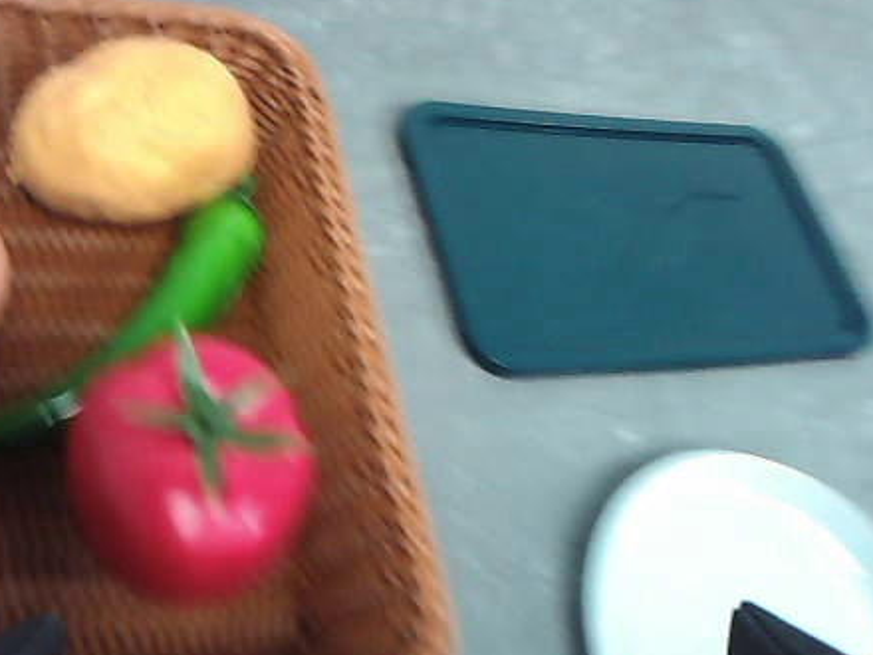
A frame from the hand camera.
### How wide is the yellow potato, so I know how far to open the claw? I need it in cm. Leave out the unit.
9.1

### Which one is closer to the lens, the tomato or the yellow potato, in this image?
tomato

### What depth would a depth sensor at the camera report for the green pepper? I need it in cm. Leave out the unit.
33.4

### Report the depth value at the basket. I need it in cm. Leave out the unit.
32.5

